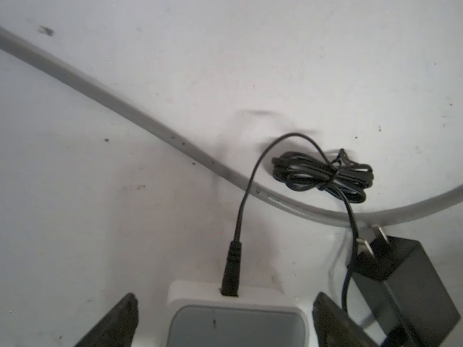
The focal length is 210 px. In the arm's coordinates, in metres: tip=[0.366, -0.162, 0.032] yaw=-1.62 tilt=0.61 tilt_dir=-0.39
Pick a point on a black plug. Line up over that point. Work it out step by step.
Black plug: at (230, 283)
Where the gripper would land: (221, 303)
Error right in the picture ≈ 0.006 m
Error up in the picture ≈ 0.004 m
Picture right, in the arm's axes = (cos(yaw), sin(yaw)) = (cos(-1.62), sin(-1.62)) = (-0.049, -0.999)
Picture up, in the arm's axes = (-sin(yaw), cos(yaw)) = (0.999, -0.049)
Move = error right * picture right + error up * picture up = 0.006 * (-0.049, -0.999) + 0.004 * (0.999, -0.049) = (0.004, -0.006) m
Target = tip + move = (0.366, -0.162) + (0.004, -0.006) = (0.370, -0.168) m
Distance to move = sqrt(0.004^2 + (-0.006)^2) = 0.007 m
Already lined up (within 0.02 m)? 0.007 < 0.02, so yes
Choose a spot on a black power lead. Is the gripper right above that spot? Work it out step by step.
Black power lead: at (305, 173)
Where the gripper would land: (221, 303)
Error right in the picture ≈ 0.049 m
Error up in the picture ≈ 0.057 m
Picture right, in the arm's axes = (cos(yaw), sin(yaw)) = (cos(-1.62), sin(-1.62)) = (-0.049, -0.999)
Picture up, in the arm's axes = (-sin(yaw), cos(yaw)) = (0.999, -0.049)
Move = error right * picture right + error up * picture up = 0.049 * (-0.049, -0.999) + 0.057 * (0.999, -0.049) = (0.055, -0.052) m
Target = tip + move = (0.366, -0.162) + (0.055, -0.052) = (0.421, -0.214) m
Distance to move = sqrt(0.055^2 + (-0.052)^2) = 0.076 m
Lined up (within 0.02 m)? 0.076 >= 0.02, so no
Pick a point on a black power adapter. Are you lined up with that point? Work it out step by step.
Black power adapter: at (394, 276)
Where the gripper would land: (221, 303)
Error right in the picture ≈ 0.093 m
Error up in the picture ≈ 0.006 m
Picture right, in the arm's axes = (cos(yaw), sin(yaw)) = (cos(-1.62), sin(-1.62)) = (-0.049, -0.999)
Picture up, in the arm's axes = (-sin(yaw), cos(yaw)) = (0.999, -0.049)
Move = error right * picture right + error up * picture up = 0.093 * (-0.049, -0.999) + 0.006 * (0.999, -0.049) = (0.001, -0.093) m
Target = tip + move = (0.366, -0.162) + (0.001, -0.093) = (0.367, -0.255) m
Distance to move = sqrt(0.001^2 + (-0.093)^2) = 0.093 m
Lined up (within 0.02 m)? 0.093 >= 0.02, so no
